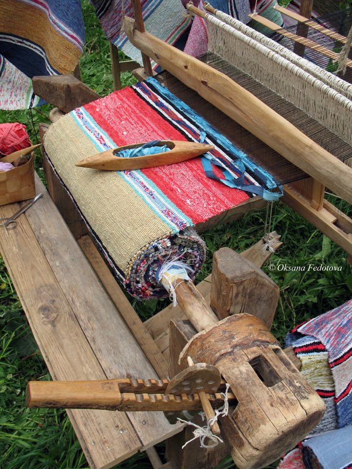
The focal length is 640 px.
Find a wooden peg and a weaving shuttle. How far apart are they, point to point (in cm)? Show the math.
Wooden peg: at (207, 405), depth ≈ 132.3 cm
Weaving shuttle: at (146, 160), depth ≈ 183.3 cm
Gap in the image plane ≈ 58.2 cm
Depth gap = 183.3 − 132.3 = 51.0 cm
Straight-line distance = √(gap in the image plane² + depth gap²) = √(58.2² + 51.0²) = 77.4 cm
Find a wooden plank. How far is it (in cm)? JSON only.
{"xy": [96, 315], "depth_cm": 190.8}
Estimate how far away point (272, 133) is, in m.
1.752
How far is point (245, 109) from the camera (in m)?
1.821
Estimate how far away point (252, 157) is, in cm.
189.2
